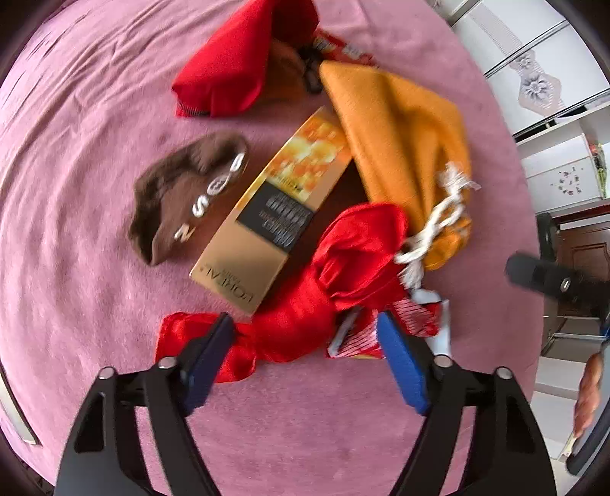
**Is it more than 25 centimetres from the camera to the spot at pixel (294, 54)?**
no

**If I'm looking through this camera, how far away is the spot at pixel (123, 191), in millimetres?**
roughly 122 millimetres

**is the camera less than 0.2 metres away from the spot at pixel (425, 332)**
yes

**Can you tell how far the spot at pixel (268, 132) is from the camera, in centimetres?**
roughly 15.1 centimetres

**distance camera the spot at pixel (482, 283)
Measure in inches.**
roughly 7.4 inches

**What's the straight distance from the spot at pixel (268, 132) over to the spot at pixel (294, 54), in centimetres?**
roughly 6.4 centimetres

